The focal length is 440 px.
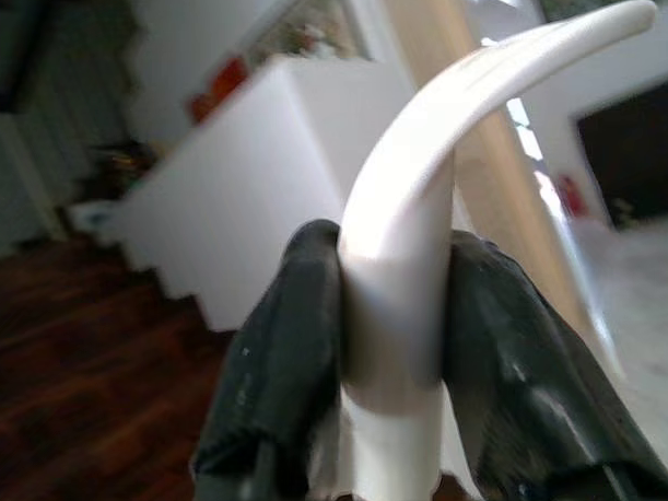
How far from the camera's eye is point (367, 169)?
2.87 inches

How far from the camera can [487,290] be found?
6.5 cm

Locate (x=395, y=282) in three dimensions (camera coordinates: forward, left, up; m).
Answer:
(0.072, -0.010, -0.005)

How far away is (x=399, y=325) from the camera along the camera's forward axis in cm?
7.6

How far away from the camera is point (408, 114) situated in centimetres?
7.0

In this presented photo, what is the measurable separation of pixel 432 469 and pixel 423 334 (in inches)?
1.53

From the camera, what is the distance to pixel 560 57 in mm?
62

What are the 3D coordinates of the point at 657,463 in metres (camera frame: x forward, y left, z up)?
(0.062, -0.045, -0.029)

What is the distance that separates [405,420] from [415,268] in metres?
0.034

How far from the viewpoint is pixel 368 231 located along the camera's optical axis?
71 mm

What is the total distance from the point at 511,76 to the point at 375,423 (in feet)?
0.218

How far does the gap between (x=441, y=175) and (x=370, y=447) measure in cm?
5.8

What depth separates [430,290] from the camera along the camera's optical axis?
7.4cm

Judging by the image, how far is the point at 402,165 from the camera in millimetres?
68

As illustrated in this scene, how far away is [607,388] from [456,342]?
22 mm

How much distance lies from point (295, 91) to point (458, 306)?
0.890m

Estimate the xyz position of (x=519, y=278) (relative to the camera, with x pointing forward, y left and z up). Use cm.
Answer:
(6.8, -2.9, -0.4)

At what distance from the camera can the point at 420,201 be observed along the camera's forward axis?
0.068 m
